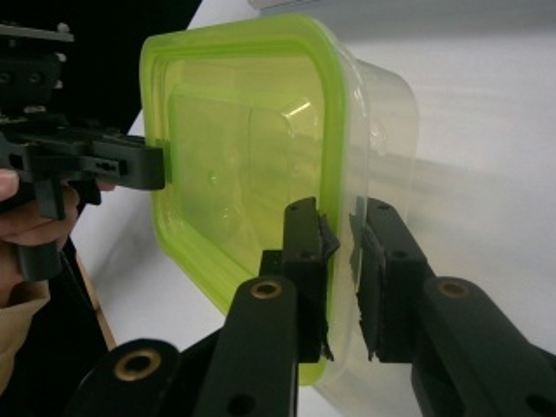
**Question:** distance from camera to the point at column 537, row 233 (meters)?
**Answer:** around 0.121 metres

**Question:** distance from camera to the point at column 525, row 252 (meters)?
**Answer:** around 0.121 metres

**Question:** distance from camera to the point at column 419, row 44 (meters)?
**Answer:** around 0.188 metres

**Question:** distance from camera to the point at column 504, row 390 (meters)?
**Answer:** around 0.045 metres

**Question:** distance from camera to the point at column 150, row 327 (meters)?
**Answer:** around 0.276 metres

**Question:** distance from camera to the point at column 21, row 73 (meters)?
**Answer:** around 0.239 metres

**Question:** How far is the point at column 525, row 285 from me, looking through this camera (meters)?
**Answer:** around 0.118 metres

